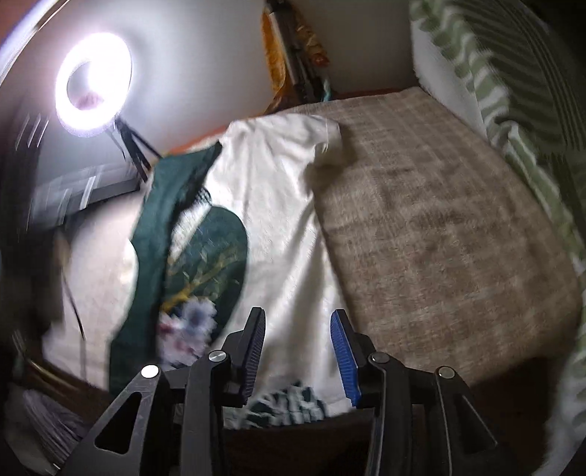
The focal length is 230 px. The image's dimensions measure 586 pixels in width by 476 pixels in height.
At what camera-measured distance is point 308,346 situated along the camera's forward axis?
18.4 cm

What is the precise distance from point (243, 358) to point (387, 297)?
0.15m

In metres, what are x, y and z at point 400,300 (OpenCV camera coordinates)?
(0.094, 0.054, 0.178)

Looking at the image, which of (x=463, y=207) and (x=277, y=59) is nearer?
(x=463, y=207)

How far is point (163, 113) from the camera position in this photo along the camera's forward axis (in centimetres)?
48.0

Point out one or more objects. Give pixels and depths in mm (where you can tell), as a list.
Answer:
- ring light (94, 84)
- checked bedspread (440, 227): 199 mm
- white-and-green shirt (277, 204): 280 mm

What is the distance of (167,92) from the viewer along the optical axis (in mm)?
438

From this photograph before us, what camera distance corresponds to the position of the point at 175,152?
55.2 cm

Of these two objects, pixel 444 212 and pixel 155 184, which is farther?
pixel 155 184

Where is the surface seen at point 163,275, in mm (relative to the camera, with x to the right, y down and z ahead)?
(-175, 49, 271)

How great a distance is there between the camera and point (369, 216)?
0.23m

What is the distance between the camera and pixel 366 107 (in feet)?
1.14

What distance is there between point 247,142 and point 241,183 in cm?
10.3

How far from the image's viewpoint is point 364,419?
0.441 ft

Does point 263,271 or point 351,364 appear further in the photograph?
point 263,271

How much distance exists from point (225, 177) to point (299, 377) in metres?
0.30

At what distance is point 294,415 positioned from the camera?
147 mm

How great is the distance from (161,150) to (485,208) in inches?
29.53
